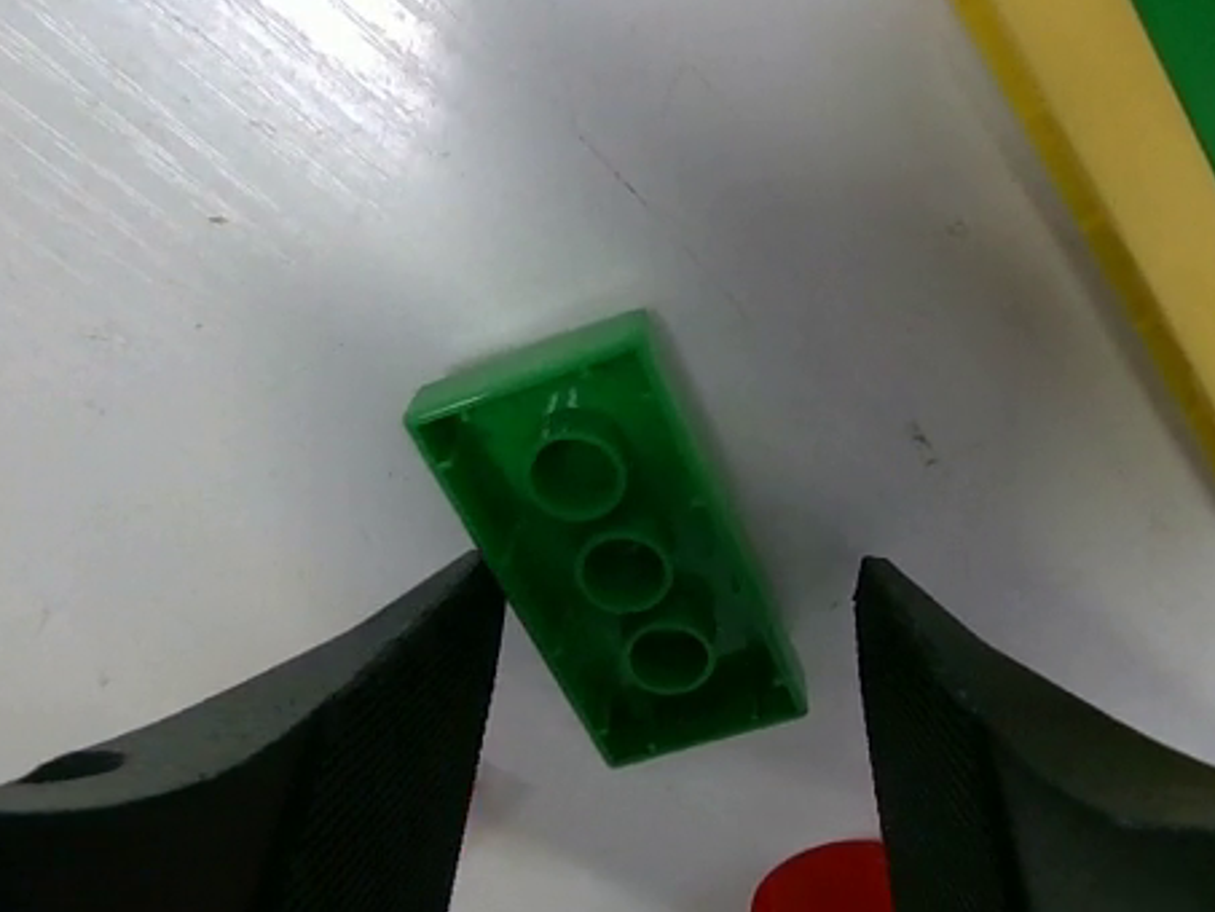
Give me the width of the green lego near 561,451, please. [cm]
3.2cm.
